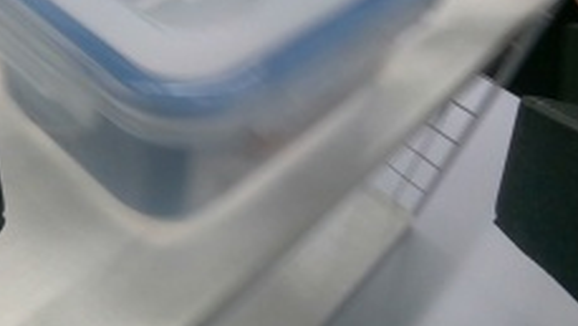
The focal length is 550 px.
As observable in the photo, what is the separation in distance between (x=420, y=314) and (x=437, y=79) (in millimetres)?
210

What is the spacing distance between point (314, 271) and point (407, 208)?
96mm

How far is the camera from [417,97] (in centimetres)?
20.9

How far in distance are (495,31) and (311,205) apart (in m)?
0.138

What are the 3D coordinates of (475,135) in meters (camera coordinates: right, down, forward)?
(0.163, -0.026, 0.515)

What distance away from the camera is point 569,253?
0.076m

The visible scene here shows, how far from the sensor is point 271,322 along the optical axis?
0.332m

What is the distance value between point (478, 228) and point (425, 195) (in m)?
0.065

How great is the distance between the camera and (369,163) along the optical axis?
183mm

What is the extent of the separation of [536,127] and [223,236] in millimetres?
97

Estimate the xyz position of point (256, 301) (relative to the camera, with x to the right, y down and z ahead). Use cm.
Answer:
(-2.1, 8.4, 33.9)

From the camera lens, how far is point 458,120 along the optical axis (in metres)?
0.524

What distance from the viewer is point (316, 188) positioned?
171mm

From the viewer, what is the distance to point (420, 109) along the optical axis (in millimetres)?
205

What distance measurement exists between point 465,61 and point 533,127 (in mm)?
162

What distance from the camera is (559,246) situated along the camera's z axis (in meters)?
0.078

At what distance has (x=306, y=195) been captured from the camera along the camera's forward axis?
6.64 inches

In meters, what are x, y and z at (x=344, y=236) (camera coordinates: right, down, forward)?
(0.036, 0.049, 0.387)
